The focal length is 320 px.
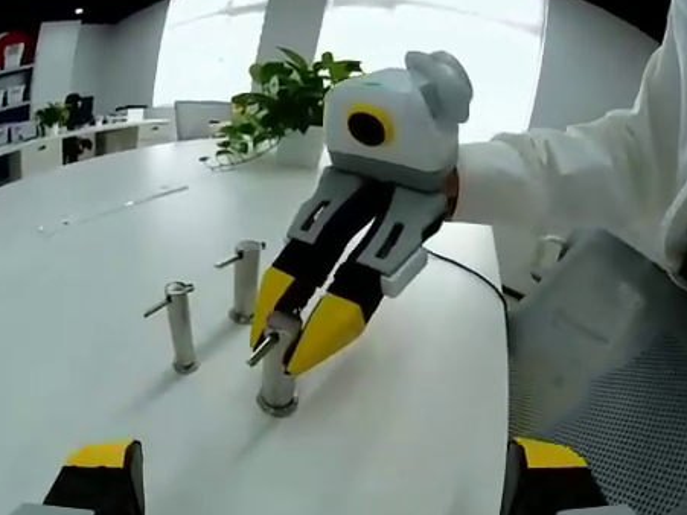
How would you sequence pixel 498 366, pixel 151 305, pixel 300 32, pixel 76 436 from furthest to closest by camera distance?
pixel 300 32, pixel 498 366, pixel 151 305, pixel 76 436

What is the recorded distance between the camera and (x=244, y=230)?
0.417 metres

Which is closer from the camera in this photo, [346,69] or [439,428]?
[439,428]

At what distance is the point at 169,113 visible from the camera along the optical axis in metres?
3.284

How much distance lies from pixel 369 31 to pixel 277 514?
290.4 centimetres

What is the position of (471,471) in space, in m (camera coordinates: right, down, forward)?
(0.086, 0.132, 0.161)

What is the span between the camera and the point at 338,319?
0.524 feet

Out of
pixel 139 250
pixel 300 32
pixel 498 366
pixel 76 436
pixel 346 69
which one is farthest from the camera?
pixel 300 32

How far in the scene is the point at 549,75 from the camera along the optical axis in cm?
177.8

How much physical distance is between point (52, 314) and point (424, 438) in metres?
0.319

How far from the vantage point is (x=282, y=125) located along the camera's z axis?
2.588 ft

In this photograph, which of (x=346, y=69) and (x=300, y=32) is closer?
(x=346, y=69)

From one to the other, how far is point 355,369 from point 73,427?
0.663 ft

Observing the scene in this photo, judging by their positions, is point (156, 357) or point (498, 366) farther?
point (498, 366)

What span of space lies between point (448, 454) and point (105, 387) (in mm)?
231

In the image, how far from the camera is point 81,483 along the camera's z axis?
48 millimetres

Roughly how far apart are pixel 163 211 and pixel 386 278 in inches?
16.16

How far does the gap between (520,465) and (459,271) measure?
39.1 cm

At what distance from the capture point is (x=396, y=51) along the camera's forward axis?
2178 millimetres

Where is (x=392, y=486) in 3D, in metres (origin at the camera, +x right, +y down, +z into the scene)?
(0.030, 0.126, 0.146)

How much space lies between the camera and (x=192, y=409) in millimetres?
164

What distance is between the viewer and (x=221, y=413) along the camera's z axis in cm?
16.7

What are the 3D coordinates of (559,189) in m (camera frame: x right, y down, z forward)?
(0.180, -0.063, 0.221)
